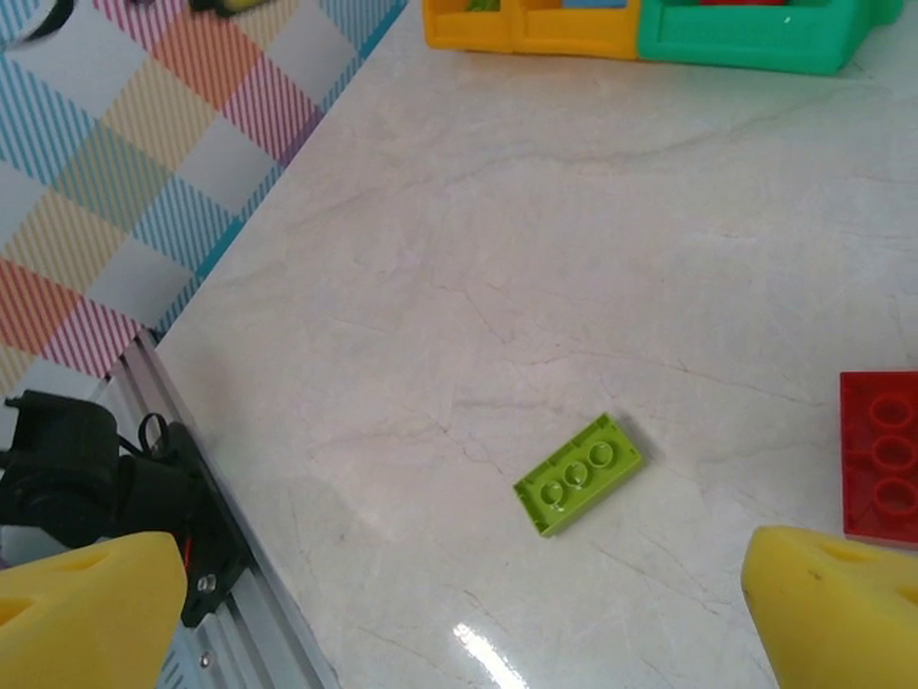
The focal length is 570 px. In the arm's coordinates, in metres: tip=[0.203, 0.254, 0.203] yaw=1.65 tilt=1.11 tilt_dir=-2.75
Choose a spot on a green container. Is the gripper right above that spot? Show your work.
Green container: at (811, 36)
Where the gripper would land: (709, 642)
Gap right in the picture: about 0.121 m
Gap up in the picture: about 0.263 m
Picture right, in the arm's axes = (cos(yaw), sin(yaw)) = (cos(1.65), sin(1.65)) = (-0.079, 0.997)
Picture up, in the arm's axes = (-sin(yaw), cos(yaw)) = (-0.997, -0.079)
Move = gap right * picture right + gap up * picture up = 0.121 * (-0.079, 0.997) + 0.263 * (-0.997, -0.079) = (-0.272, 0.100) m
Target = tip + move = (0.203, 0.254) + (-0.272, 0.100) = (-0.069, 0.354) m
Length of the move = sqrt((-0.272)^2 + 0.100^2) = 0.290 m
Lined up (within 0.02 m)? 0.290 >= 0.02, so no
